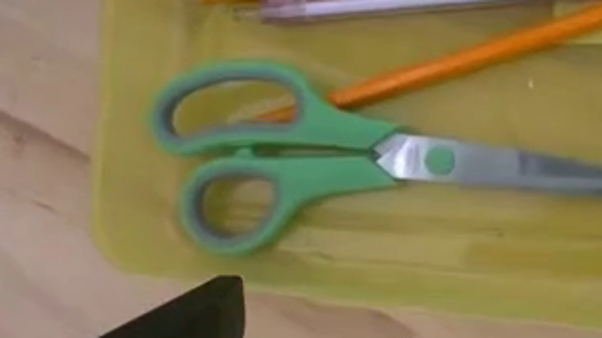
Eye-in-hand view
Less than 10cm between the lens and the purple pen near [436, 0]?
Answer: Nope
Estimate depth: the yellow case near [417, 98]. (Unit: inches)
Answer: 9.2in from the camera.
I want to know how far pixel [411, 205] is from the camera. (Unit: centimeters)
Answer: Roughly 23.3cm.
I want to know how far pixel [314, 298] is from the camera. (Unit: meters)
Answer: Pixel [314, 298] sits about 0.249m away.
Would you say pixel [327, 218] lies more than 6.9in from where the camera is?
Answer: Yep
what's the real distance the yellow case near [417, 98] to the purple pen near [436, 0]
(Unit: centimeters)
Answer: roughly 3.6cm
